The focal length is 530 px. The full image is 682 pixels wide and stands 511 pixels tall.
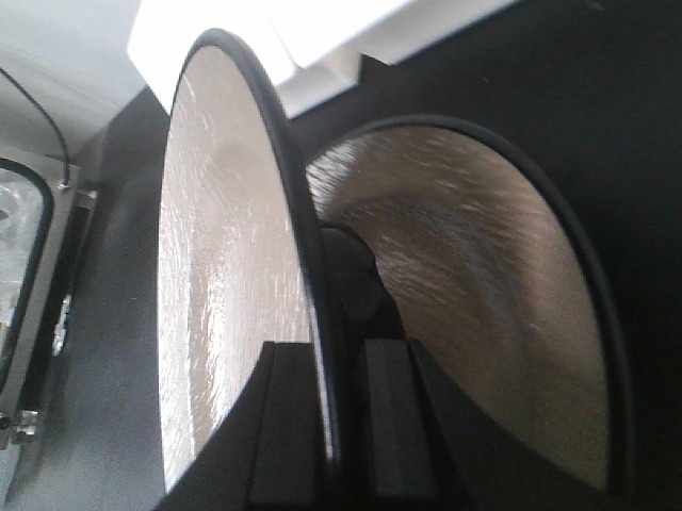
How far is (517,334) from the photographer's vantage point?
15.7 cm

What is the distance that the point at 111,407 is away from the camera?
1.860 ft

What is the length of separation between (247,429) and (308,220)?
0.044 metres

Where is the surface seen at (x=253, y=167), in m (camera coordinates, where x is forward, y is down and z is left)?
(0.173, -0.024, 0.029)

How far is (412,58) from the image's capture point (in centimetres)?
32.2

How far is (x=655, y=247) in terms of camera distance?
18.2 cm

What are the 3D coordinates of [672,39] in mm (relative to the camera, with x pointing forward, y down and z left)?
(198, -75, -124)

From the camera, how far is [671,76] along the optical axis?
0.194m

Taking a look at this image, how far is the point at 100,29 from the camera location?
75.2 cm

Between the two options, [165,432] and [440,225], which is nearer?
[440,225]

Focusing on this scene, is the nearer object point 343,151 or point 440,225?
point 440,225

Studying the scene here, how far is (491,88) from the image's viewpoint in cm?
26.3

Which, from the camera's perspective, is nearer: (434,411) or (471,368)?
(434,411)

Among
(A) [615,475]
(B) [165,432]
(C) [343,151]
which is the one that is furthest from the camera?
(B) [165,432]

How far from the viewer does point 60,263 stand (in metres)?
0.836

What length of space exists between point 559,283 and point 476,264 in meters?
0.037

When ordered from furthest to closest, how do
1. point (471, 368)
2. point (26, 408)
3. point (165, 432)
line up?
point (26, 408), point (165, 432), point (471, 368)

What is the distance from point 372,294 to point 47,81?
90.1cm

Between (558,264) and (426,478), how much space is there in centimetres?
8.8

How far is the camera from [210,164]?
0.689 ft

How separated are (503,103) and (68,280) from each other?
0.788 meters

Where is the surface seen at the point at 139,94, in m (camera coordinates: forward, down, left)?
(0.893, -0.245, 0.339)

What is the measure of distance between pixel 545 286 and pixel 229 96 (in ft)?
0.358
